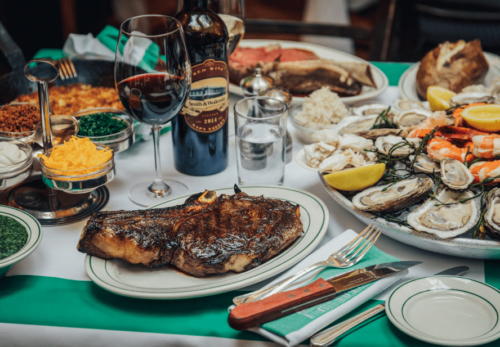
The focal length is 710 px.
How far off is the white dinner plate at (217, 283) from whoever took this picture? (Unit: mm) A rough figure will do. Say it as you would aloud.
Answer: Seven hundred sixty-six millimetres.
Please report how much more distance separates the camera from the water glass at (260, 140) than from the porterhouse steak at (197, 233). (Unit: mm) A rough figure will do. Say it as you would aloud.
Answer: One hundred sixty-eight millimetres.
Length of the straight line joining the water glass at (260, 140) and the porterhouse steak at (197, 233)? (Unit: mm) A rough figure will do. Say it as you would aloud.
Answer: Two hundred fifteen millimetres.
distance from the wine glass at (153, 87) to the white dinner plate at (217, 283)? (Unit: mm) A rough figure will do. Say it as you would aloud.
Answer: Two hundred sixty-four millimetres.
What's the camera's distance to point (315, 225)? (Unit: mm) A rough figure will do. Say it as you would aloud.
Answer: Eight hundred fifty-six millimetres.
Quick check: how far is point (347, 192) from point (449, 166)? (Unit: mm) A rough figure will do. Say it as you would aloud.
Answer: One hundred thirty millimetres.
What's the distance to the dinner fork at (333, 261) from the camera position? (Unit: mm) A rough figure will do. Say it as you would aloud.
Answer: Eight hundred four millimetres.
If I drew a straight line from the dinner fork at (333, 261) to point (455, 214), how long would it be? (Unit: mm) A rough figure will do. Say it as you would aloud.
Answer: One hundred fifty-six millimetres.
